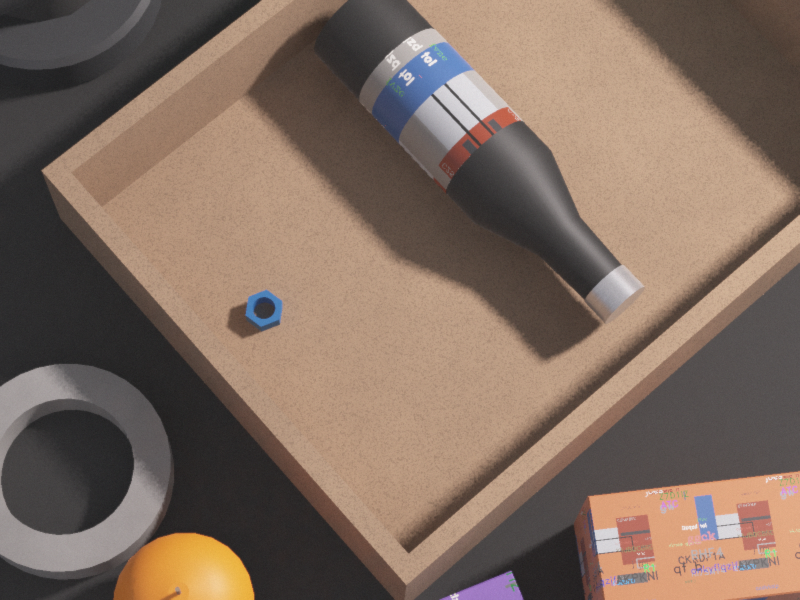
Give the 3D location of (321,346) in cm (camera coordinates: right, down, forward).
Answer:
(-4.4, 2.6, 115.6)

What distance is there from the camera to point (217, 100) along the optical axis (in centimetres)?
117.8

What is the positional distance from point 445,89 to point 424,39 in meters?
0.034

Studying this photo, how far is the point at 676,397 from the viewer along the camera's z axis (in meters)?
1.154

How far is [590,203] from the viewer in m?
1.186

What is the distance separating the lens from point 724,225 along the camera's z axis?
1.183 m

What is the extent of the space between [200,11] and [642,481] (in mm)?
383

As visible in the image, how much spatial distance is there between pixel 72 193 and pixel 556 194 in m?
0.266

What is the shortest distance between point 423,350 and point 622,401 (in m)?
0.127

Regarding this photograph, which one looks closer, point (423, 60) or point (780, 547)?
point (780, 547)

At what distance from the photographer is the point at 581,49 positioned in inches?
47.85

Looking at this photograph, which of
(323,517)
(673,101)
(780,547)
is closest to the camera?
(780,547)

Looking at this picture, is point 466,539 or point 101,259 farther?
point 101,259

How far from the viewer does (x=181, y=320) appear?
1083 mm

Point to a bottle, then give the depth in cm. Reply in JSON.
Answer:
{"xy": [470, 143], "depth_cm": 113.2}

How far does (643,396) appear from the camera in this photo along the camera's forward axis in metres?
1.144

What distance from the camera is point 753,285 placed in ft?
3.628

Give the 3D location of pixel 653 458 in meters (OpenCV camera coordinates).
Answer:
(0.142, 0.089, 1.143)
